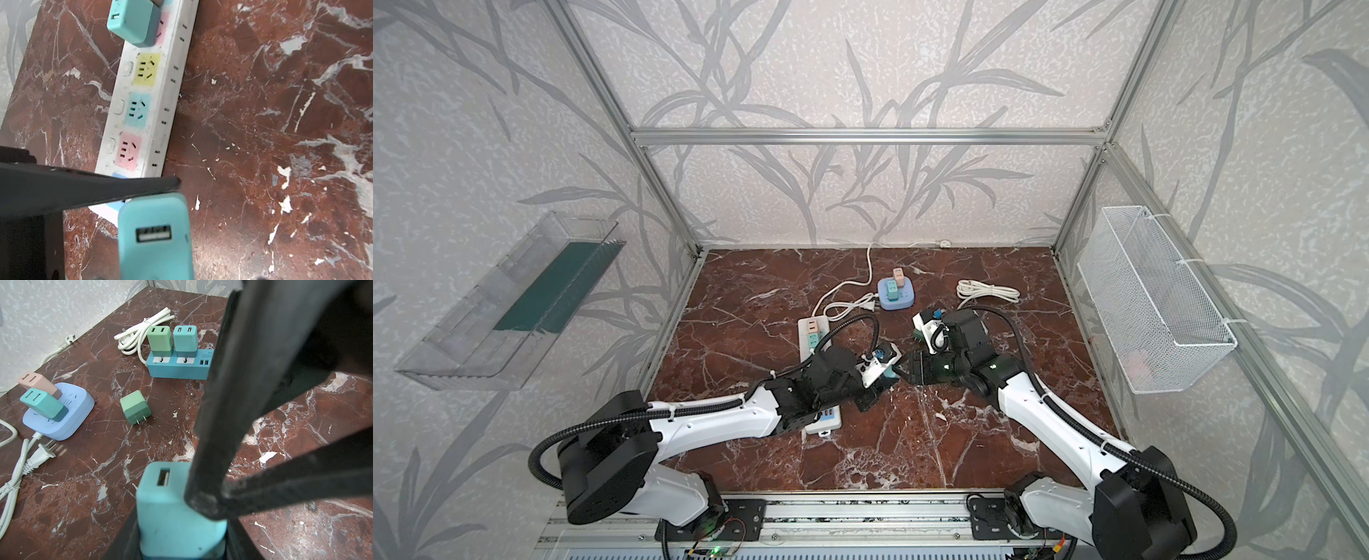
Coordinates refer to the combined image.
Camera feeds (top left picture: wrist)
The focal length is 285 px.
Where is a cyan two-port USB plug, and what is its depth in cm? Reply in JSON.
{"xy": [156, 262], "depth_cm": 10.0}
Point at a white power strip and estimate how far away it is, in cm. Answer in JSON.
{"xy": [159, 67], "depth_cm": 29.6}
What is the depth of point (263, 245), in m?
0.23
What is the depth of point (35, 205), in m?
0.11
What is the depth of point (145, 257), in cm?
10.0
